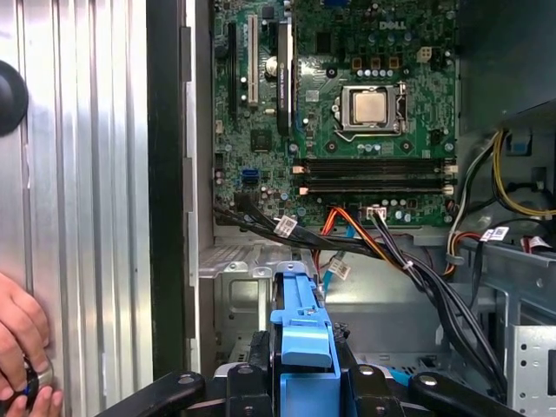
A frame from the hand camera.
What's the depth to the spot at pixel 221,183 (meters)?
0.347
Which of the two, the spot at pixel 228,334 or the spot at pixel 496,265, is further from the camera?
spot at pixel 228,334
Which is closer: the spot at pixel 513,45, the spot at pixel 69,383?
spot at pixel 513,45
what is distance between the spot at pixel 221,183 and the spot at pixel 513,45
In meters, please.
0.275
